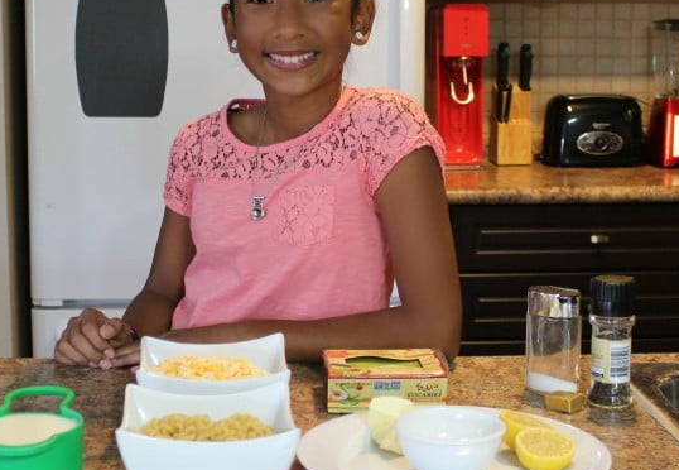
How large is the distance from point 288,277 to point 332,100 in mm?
252

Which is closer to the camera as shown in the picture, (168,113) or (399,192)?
(399,192)

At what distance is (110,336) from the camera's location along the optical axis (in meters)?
1.44

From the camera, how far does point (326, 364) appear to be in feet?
4.23

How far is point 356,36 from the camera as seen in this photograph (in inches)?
63.8

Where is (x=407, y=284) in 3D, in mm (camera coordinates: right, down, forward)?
(85, 63, 1525)

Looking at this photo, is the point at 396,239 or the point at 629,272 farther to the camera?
the point at 629,272

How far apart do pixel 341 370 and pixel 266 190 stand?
39 centimetres

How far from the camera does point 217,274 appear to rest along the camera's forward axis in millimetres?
1589

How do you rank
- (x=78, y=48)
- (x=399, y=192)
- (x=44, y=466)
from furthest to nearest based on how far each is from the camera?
(x=78, y=48), (x=399, y=192), (x=44, y=466)

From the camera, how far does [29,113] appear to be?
2.61m

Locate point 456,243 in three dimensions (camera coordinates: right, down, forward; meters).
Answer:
(0.28, 0.02, 2.92)

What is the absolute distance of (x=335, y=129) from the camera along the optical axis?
159 cm

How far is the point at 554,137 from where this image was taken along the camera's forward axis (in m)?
3.32

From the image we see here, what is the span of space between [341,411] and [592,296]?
0.29 metres

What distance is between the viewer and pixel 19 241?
271 cm

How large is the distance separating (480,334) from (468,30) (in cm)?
79

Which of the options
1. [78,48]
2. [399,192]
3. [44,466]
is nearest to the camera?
[44,466]

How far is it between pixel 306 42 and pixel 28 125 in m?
1.29

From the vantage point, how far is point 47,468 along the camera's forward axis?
1.03 meters

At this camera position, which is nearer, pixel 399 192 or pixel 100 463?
pixel 100 463

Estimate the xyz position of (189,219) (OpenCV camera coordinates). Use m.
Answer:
(-0.21, -0.02, 1.68)

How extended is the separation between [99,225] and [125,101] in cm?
28
